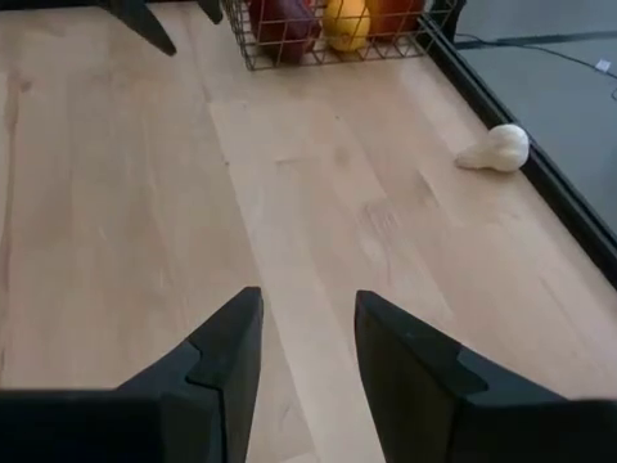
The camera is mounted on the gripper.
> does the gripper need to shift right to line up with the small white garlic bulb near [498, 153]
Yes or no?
yes
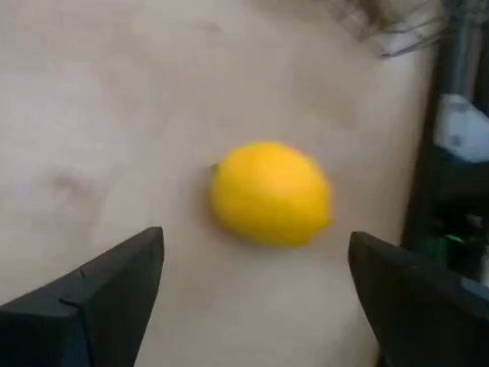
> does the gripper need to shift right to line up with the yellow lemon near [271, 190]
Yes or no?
yes
